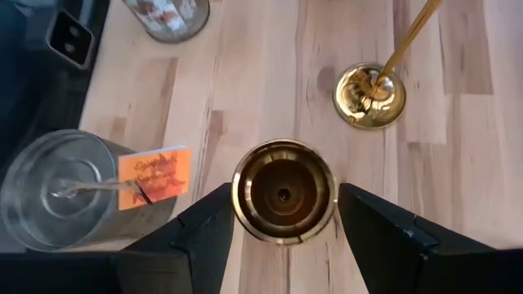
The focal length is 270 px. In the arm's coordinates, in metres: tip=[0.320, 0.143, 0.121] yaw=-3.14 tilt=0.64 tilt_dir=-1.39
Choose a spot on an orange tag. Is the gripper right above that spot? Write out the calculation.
Orange tag: at (157, 167)
Spot straight below the gripper: (298, 206)
Error right in the image ≈ -0.092 m
Error up in the image ≈ 0.021 m
Image right, in the arm's axes = (cos(yaw), sin(yaw)) = (cos(-3.14), sin(-3.14)) = (-1.000, -0.002)
Image up, in the arm's axes = (-sin(yaw), cos(yaw)) = (0.002, -1.000)
Move = error right × image right + error up × image up = -0.092 × (-1.000, -0.002) + 0.021 × (0.002, -1.000) = (0.092, -0.021) m
Target = tip + move = (0.320, 0.143) + (0.092, -0.021) = (0.412, 0.122) m
Length of the move = √(0.092² + (-0.021)²) = 0.094 m
Lined up (within 0.02 m)? 0.094 ≥ 0.02, so no
